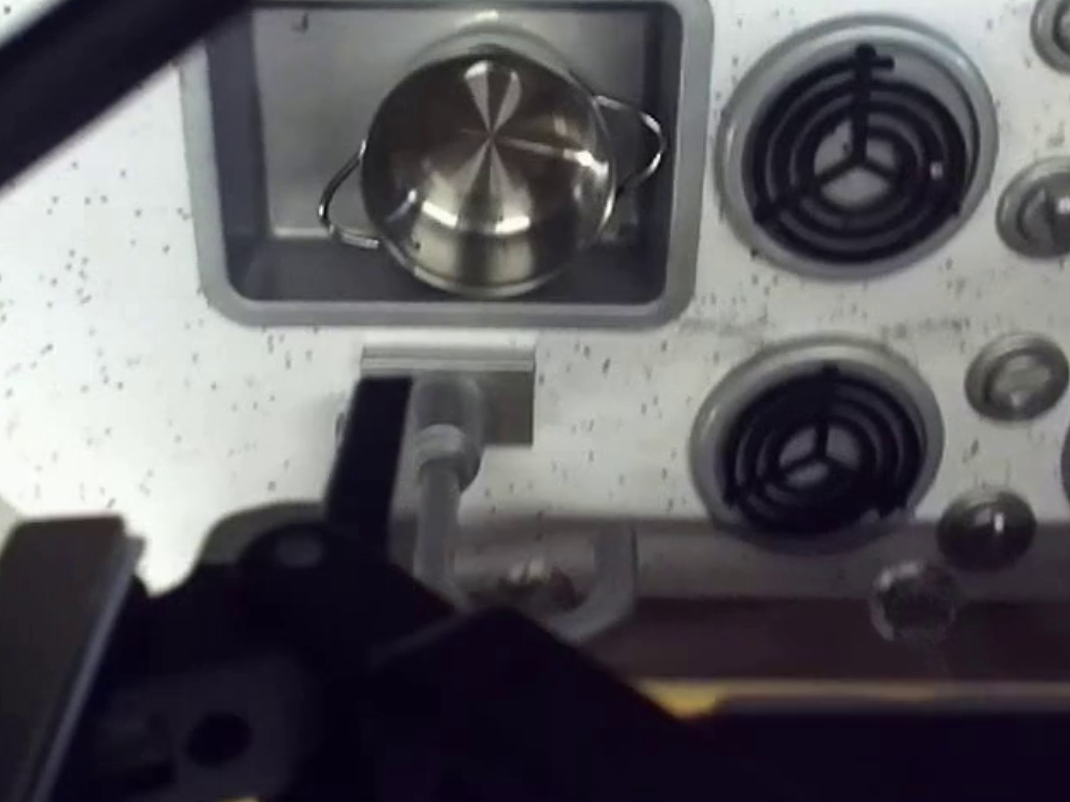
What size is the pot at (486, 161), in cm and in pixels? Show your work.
True size ≈ 13.0 cm
Edge pixels: (379, 106), (597, 240)
Apparent size = sqrt((597 - 379)^2 + (240 - 106)^2) = 256 px
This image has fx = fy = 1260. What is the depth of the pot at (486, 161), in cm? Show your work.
Distance = focal length * true size / apparent size = 1260 * 13.0 / 256 = 64.0 cm
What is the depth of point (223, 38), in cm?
62.4
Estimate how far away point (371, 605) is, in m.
0.106
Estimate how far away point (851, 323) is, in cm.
65.4
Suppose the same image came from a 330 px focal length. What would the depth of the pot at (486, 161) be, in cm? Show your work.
Distance = focal length * true size / apparent size = 330 * 13.0 / 256 = 16.8 cm
